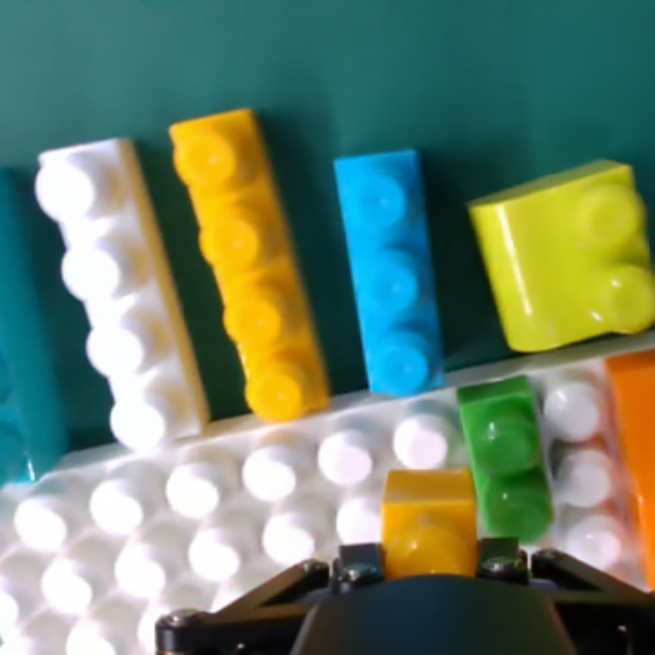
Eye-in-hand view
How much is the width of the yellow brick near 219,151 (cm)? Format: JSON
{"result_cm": 3.2}

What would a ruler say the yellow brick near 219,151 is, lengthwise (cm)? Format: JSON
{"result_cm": 12.4}

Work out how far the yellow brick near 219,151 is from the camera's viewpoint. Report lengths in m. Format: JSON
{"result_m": 0.313}

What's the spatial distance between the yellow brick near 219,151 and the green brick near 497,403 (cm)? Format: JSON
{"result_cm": 14.7}

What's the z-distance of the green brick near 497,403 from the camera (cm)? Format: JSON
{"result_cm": 33.7}

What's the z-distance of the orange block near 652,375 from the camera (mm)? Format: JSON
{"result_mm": 333}

